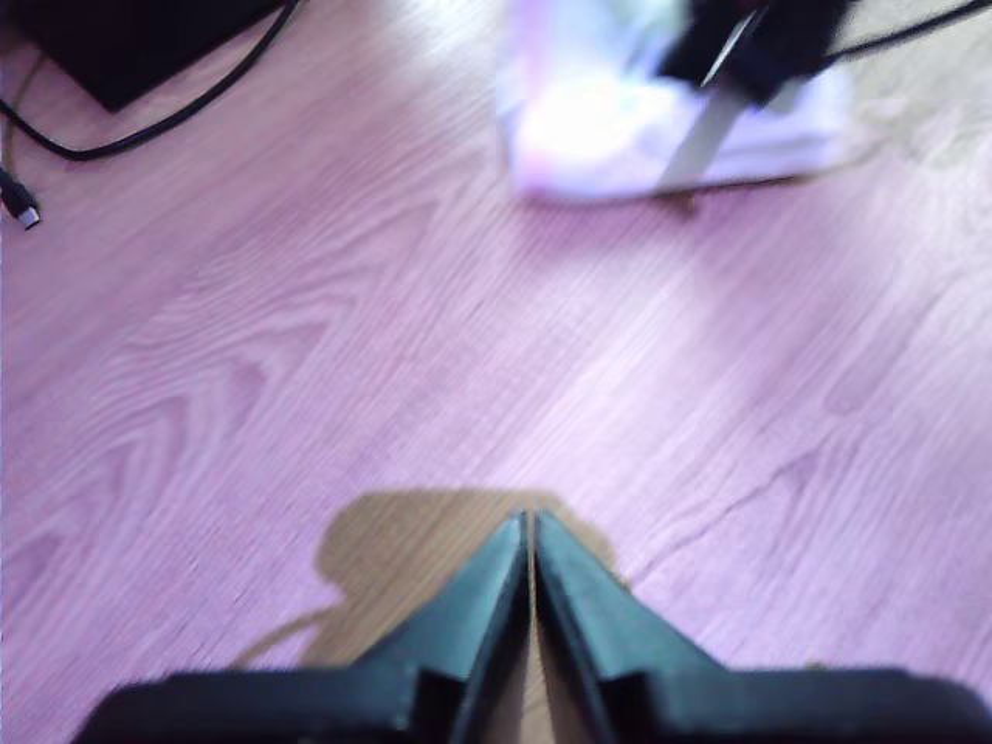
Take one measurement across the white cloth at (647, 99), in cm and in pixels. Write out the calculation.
Physical size ~ 15.9 cm
Endpoints: (498, 99), (850, 99)
Size in pixels = 850 - 498 = 352 px
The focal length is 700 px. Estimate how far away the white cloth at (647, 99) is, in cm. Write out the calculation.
Depth = focal length * physical size / size in pixels = 700 * 15.9 / 352 = 31.6 cm
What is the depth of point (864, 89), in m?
0.316
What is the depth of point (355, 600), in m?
0.230
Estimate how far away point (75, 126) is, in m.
0.350
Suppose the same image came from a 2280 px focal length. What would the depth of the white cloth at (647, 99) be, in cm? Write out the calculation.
Depth = focal length * physical size / size in pixels = 2280 * 15.9 / 352 = 103.0 cm
